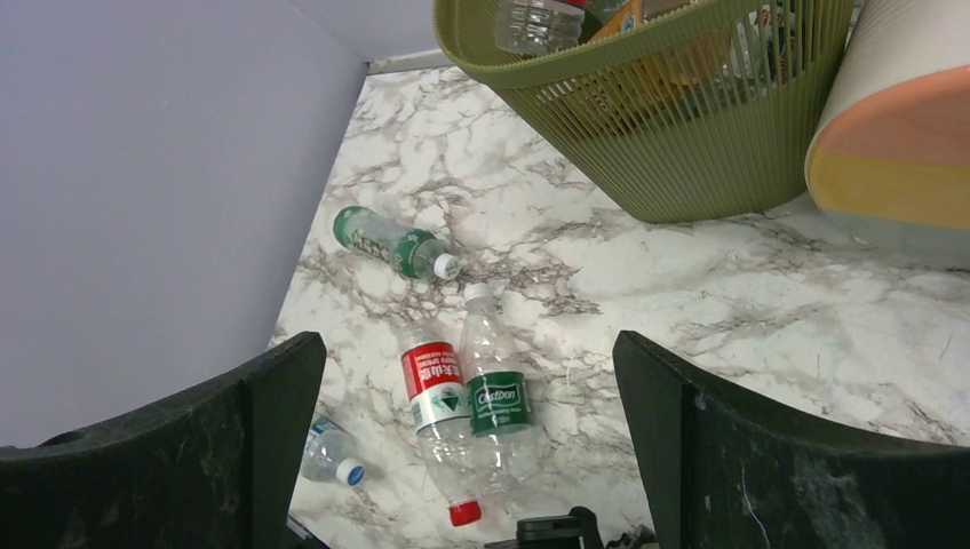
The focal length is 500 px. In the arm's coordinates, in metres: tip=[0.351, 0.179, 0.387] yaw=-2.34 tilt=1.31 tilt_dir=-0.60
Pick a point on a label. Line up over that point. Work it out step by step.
Label: at (497, 389)
Spot straight below the gripper: (705, 429)
Gap right in the image ~ -0.182 m
Gap up in the image ~ 0.045 m
Image right, in the arm's axes = (cos(yaw), sin(yaw)) = (cos(-2.34), sin(-2.34)) = (-0.696, -0.718)
Image up, in the arm's axes = (-sin(yaw), cos(yaw)) = (0.718, -0.696)
Move = gap right * image right + gap up * image up = -0.182 * (-0.696, -0.718) + 0.045 * (0.718, -0.696) = (0.159, 0.099) m
Target = tip + move = (0.351, 0.179) + (0.159, 0.099) = (0.510, 0.278) m
Distance to move = sqrt(0.159**2 + 0.099**2) = 0.187 m
Already lined up (within 0.02 m)? 0.187 >= 0.02, so no
